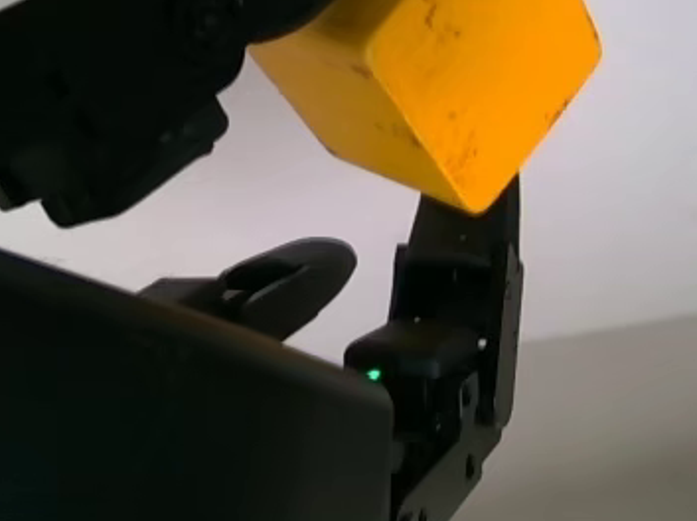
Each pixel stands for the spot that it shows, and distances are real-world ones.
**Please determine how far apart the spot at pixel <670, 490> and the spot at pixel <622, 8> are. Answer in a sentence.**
The spot at pixel <622, 8> lies at a distance from the spot at pixel <670, 490> of about 68.9 cm.

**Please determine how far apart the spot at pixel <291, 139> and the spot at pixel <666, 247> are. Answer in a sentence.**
The spot at pixel <666, 247> lies at a distance from the spot at pixel <291, 139> of about 35.9 cm.

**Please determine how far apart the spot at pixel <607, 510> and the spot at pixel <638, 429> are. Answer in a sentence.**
The spot at pixel <638, 429> lies at a distance from the spot at pixel <607, 510> of about 9.3 cm.

